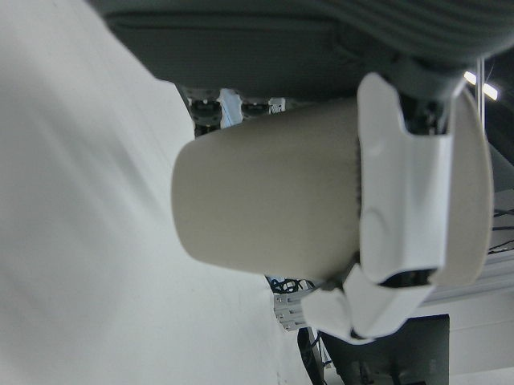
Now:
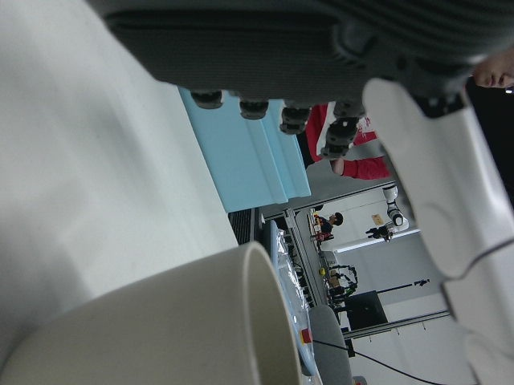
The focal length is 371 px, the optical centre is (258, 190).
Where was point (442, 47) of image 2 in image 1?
on the gripper
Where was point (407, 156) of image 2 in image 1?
moved
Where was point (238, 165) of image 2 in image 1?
out of view
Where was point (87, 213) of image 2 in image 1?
out of view
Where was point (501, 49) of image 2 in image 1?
on the gripper
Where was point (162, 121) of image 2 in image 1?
out of view
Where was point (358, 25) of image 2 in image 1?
on the gripper
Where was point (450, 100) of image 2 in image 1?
on the gripper
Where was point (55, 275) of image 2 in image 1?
out of view
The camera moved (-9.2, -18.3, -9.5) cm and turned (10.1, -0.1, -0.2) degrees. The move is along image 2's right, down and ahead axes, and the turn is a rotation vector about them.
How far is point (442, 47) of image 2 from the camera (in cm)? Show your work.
In image 1: it moves with the camera, so can't triangulate
Estimated depth: about 6.2 cm
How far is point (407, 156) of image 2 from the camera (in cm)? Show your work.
In image 1: it moved, so can't triangulate
Estimated depth: about 7.8 cm
